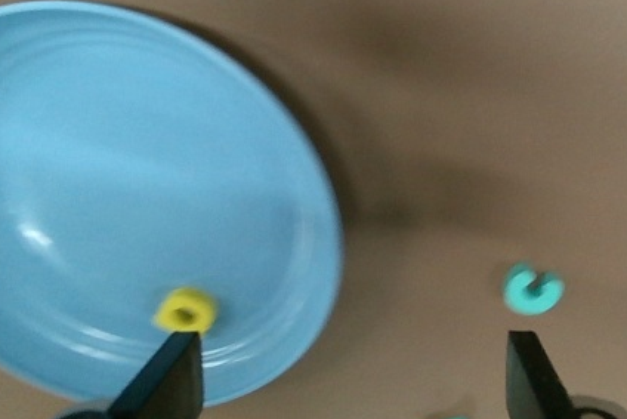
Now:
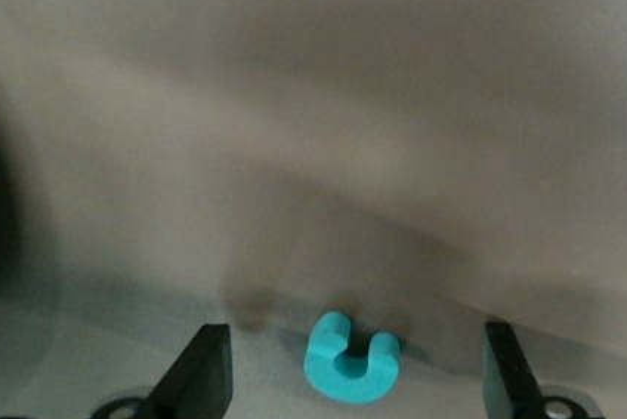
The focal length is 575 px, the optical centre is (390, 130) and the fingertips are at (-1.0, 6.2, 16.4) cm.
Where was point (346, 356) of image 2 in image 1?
[531, 285]
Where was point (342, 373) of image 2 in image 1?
[528, 297]
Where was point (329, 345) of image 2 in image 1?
[521, 280]
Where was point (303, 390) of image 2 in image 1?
[497, 315]
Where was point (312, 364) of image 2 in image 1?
[509, 294]
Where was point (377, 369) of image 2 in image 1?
[551, 290]
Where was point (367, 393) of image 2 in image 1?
[545, 305]
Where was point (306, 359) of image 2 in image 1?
[505, 290]
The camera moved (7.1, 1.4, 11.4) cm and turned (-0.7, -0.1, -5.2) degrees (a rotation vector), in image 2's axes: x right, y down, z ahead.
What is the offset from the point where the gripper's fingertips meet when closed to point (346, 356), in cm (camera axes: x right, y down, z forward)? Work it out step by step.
Match in image 1: (531, 285)
Lens distortion: small
With the camera's turn undone = (531, 285) rotated by (0.7, 0.1, 5.2) degrees = (517, 290)
Shift in x = 517 − 346 = 171 px
Pixels from centre = 517 − 390 = 127 px
Depth = (focal length × move right − pixels from centre × move ahead) ÷ shift = (575 × 7.1 − 127 × 11.4) ÷ 171 = (4082.5 − 1447.8) ÷ 171 = 2634.7 ÷ 171 = 15.4 cm
Right of the camera = (x − centre x) × depth ÷ focal length = (346 − 390) × 15.4 ÷ 575 = -1.2 cm
Down from the camera = (y − centre y) × depth ÷ focal length = (356 − 130) × 15.4 ÷ 575 = 6.1 cm
Offset = (right, down, depth) − fingertips = (-1.2, 6.1, 15.4) − (-1.0, 6.2, 16.4) = (-0.2, -0.1, -1.0) cm
Is that point where the fingertips would close? yes
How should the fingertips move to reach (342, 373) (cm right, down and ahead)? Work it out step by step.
Match in image 1: (528, 297)
Lens distortion: small
With the camera's turn undone = (528, 297) rotated by (0.7, 0.1, 5.2) degrees = (513, 301)
Shift in x = 513 − 342 = 171 px
Pixels from centre = 513 − 390 = 123 px
Depth = (focal length × move right − pixels from centre × move ahead) ÷ shift = (575 × 7.1 − 123 × 11.4) ÷ 171 = (4082.5 − 1402.2) ÷ 171 = 2680.3 ÷ 171 = 15.7 cm
Right of the camera = (x − centre x) × depth ÷ focal length = (342 − 390) × 15.7 ÷ 575 = -1.3 cm
Down from the camera = (y − centre y) × depth ÷ focal length = (373 − 130) × 15.7 ÷ 575 = 6.6 cm
Offset = (right, down, depth) − fingertips = (-1.3, 6.6, 15.7) − (-1.0, 6.2, 16.4) = (-0.3, 0.4, -0.7) cm
Is that point where the fingertips would close? yes
